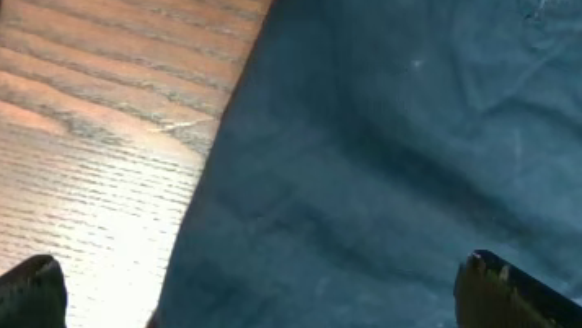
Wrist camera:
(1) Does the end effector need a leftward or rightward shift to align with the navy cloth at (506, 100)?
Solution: It's right for the navy cloth at (506, 100).
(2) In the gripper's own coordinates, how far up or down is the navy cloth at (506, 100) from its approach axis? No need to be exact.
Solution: Shift 3 centimeters down.
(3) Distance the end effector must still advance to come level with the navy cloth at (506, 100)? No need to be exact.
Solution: The navy cloth at (506, 100): 14 centimeters.
